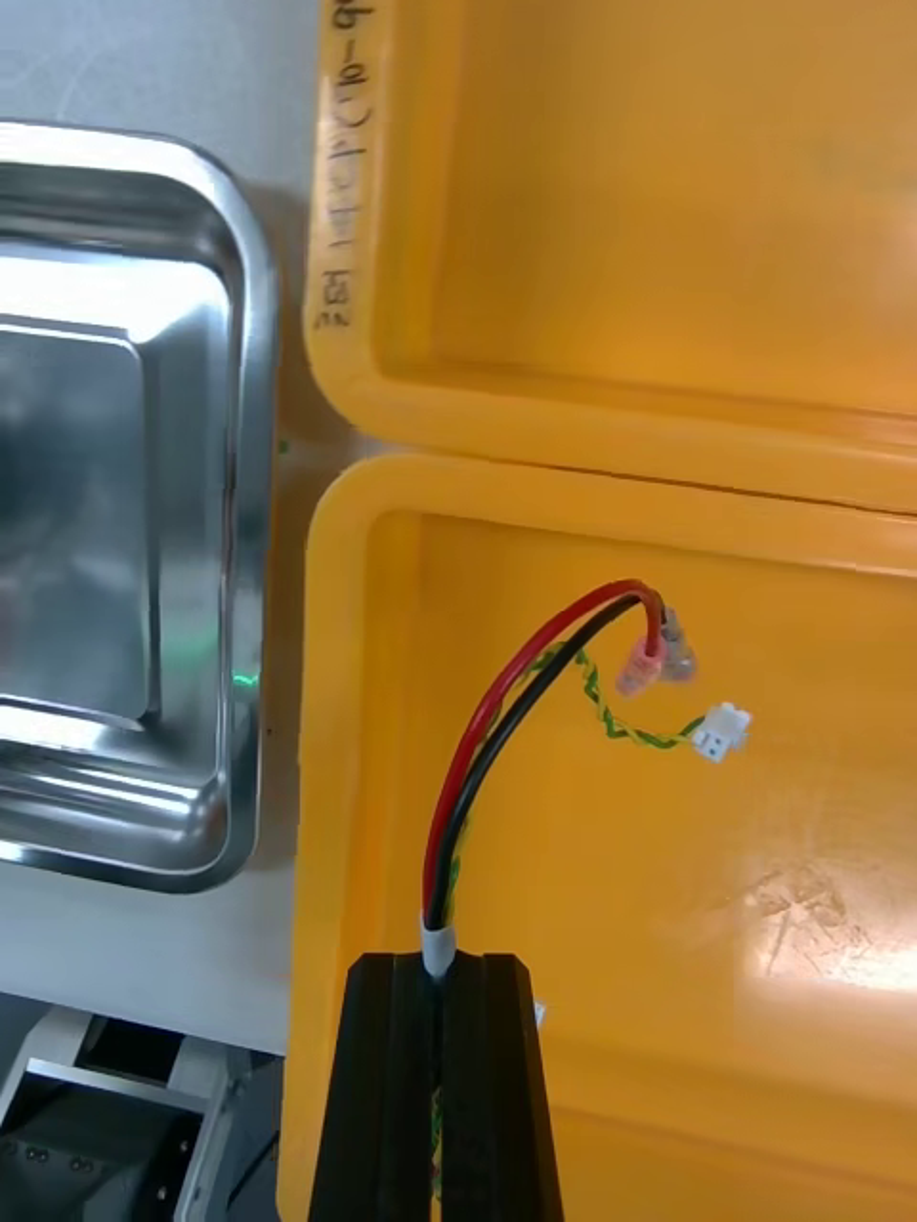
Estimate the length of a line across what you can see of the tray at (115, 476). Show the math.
Actual size ≈ 25.2 cm
Opposite edges: (138, 138), (138, 884)
Size in the image = 884 − 138 = 746 px
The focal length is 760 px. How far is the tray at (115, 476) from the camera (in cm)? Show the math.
Depth = focal length × actual size ÷ size in the image = 760 × 25.2 ÷ 746 = 25.7 cm
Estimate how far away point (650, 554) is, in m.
0.251
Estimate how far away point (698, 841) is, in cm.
28.1
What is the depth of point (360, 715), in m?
0.212
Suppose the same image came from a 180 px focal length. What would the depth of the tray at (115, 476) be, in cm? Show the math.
Depth = focal length × actual size ÷ size in the image = 180 × 25.2 ÷ 746 = 6.1 cm
